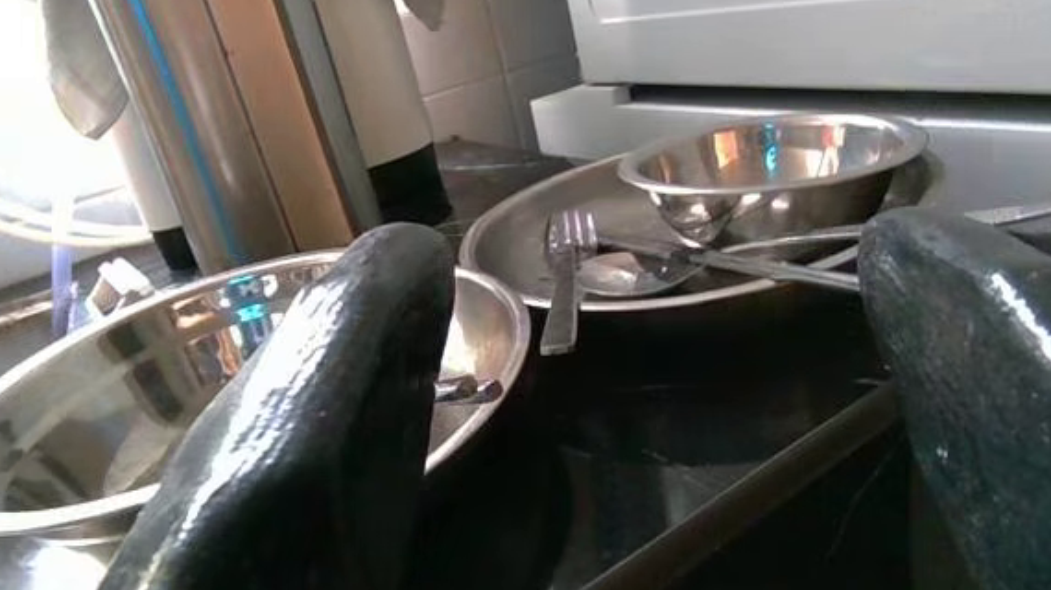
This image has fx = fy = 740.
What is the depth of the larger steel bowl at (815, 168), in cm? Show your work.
Real span: about 10.1 cm
Edges: (651, 198), (923, 149)
Span in the image = sqrt((923 - 651)^2 + (198 - 149)^2) = 276 px
Distance = focal length * real span / span in the image = 740 * 10.1 / 276 = 27.1 cm
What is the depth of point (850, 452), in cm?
21.6
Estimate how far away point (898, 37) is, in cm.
34.6
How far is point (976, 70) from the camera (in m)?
0.323
